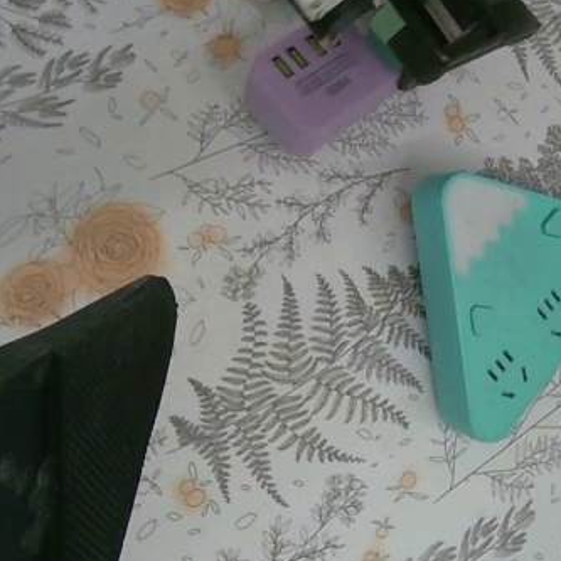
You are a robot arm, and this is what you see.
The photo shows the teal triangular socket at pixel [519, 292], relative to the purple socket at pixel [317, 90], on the right.
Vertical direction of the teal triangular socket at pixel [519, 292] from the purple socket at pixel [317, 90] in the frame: down
